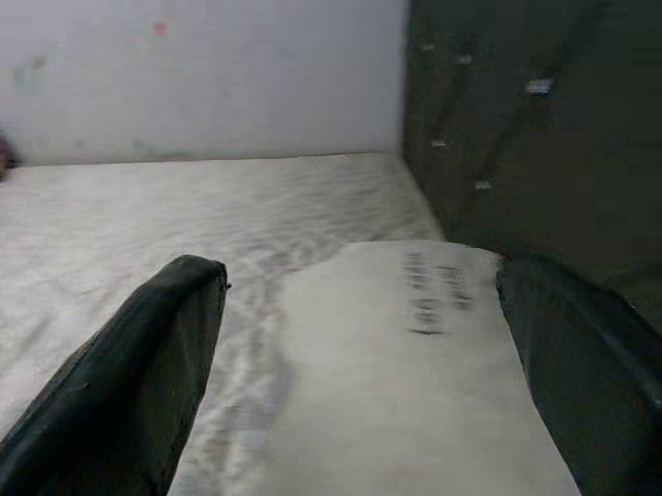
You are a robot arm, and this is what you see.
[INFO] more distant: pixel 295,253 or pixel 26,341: pixel 295,253
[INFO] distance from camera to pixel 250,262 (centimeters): 82.4
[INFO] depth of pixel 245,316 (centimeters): 69.0
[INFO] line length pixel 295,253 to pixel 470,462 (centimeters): 59.5
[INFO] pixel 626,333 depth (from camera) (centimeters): 6.7
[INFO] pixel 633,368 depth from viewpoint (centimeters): 6.2
